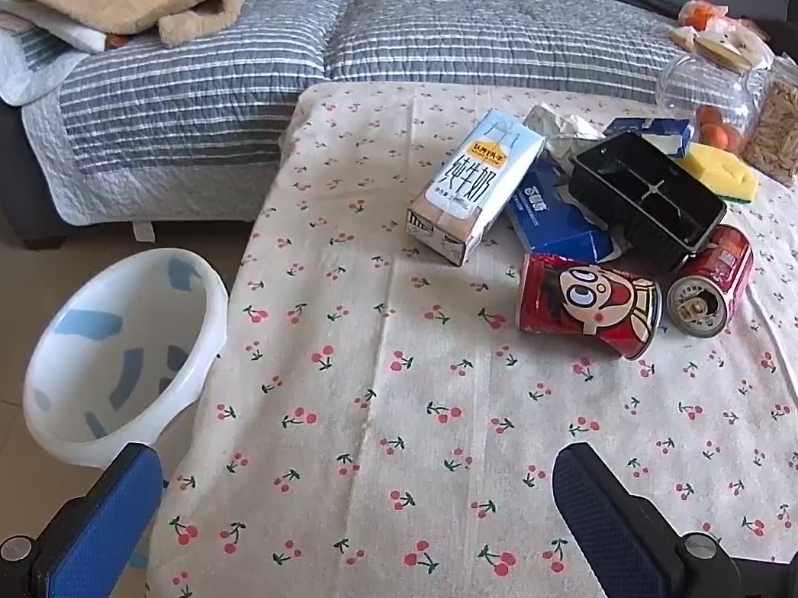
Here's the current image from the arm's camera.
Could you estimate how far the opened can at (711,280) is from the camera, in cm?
23.8 centimeters

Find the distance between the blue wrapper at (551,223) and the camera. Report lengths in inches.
12.4 inches

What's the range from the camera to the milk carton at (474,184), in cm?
30.5 centimeters

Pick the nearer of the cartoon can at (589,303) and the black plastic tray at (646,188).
the cartoon can

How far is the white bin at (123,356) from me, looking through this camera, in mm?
411 millimeters

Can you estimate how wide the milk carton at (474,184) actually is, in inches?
2.0 inches

